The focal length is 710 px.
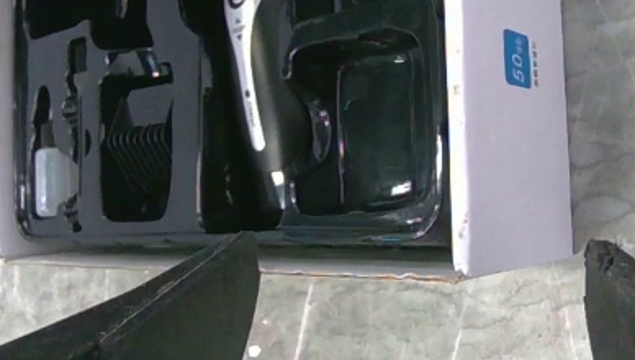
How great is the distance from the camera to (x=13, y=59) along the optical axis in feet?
1.203

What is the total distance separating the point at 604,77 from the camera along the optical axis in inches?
8.18

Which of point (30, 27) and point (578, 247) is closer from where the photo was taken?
point (578, 247)

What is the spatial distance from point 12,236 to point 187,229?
13.0 centimetres

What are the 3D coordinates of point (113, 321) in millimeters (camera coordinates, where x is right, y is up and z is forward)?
(-27, -19, 102)

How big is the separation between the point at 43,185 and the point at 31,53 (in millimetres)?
63

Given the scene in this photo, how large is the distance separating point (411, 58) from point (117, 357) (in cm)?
14.4

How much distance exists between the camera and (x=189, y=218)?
270 millimetres

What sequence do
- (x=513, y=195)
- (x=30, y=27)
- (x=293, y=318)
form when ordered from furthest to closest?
(x=30, y=27)
(x=293, y=318)
(x=513, y=195)

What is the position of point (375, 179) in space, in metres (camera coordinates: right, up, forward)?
(0.019, 0.000, 0.227)

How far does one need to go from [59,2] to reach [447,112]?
23.9 centimetres

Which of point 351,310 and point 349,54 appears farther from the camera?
point 351,310

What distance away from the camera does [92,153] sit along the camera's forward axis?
32.2 cm

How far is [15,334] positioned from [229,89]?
318mm

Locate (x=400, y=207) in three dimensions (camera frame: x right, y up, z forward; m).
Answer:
(0.026, -0.008, 0.218)

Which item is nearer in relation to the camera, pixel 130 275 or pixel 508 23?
pixel 508 23

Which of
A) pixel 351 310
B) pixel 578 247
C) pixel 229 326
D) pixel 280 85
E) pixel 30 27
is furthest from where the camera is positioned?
pixel 30 27

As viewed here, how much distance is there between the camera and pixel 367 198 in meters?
0.229

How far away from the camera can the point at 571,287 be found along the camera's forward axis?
216 millimetres

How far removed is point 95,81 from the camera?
324mm

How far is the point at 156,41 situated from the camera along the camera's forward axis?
297mm

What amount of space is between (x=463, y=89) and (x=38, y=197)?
24.0cm

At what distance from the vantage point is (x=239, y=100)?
0.841ft
